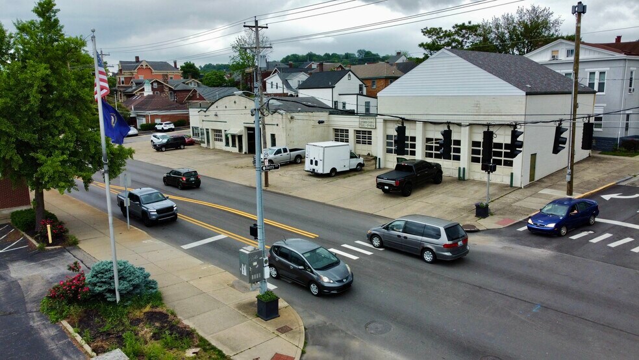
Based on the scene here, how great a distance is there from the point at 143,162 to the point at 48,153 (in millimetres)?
26336

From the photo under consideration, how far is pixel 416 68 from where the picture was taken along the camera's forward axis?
34688mm

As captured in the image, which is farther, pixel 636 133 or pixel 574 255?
pixel 636 133

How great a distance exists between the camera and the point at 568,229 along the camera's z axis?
2148 cm

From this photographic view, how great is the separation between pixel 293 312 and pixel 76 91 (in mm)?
15020

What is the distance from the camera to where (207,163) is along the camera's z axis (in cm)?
4459

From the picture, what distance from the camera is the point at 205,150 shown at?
5369 cm

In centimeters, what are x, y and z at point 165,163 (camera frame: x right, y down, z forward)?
(-1502, -162, 4547)

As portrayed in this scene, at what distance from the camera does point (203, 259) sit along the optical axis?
19.1 metres

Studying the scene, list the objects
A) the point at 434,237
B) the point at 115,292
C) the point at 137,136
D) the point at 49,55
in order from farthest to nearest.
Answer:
the point at 137,136
the point at 49,55
the point at 434,237
the point at 115,292

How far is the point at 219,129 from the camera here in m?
53.3

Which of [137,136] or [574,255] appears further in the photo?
[137,136]

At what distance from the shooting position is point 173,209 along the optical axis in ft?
80.7

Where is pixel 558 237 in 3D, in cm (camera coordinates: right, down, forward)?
(1081, 260, 2100)

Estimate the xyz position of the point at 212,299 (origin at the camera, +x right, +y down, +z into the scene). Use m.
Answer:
(-3.41, 3.82, 14.84)

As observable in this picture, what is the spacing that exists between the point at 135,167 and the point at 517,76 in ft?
109

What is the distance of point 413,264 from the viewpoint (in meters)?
18.0

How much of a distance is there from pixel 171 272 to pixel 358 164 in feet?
74.1

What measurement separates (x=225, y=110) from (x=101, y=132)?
126ft

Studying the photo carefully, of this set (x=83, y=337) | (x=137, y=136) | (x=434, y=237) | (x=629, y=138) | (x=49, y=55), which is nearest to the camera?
(x=83, y=337)

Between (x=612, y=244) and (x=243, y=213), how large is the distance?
1816 centimetres

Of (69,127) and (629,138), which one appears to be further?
(629,138)

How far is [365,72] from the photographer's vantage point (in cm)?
7381
